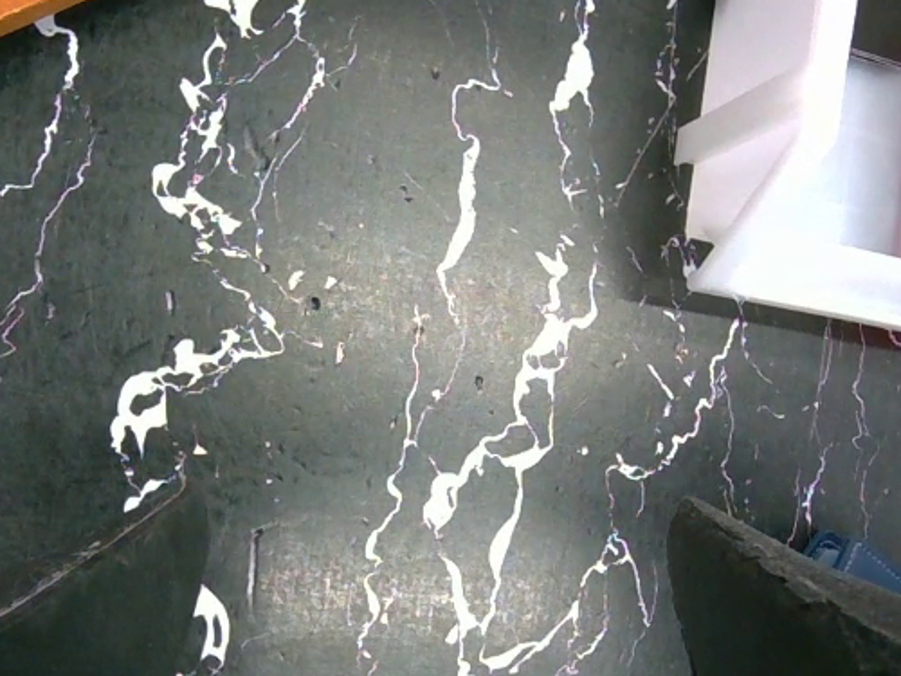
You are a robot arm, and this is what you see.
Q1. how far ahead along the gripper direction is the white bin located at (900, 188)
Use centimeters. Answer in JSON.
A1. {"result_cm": 19.8}

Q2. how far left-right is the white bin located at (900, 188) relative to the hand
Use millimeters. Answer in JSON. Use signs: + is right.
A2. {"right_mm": 194}

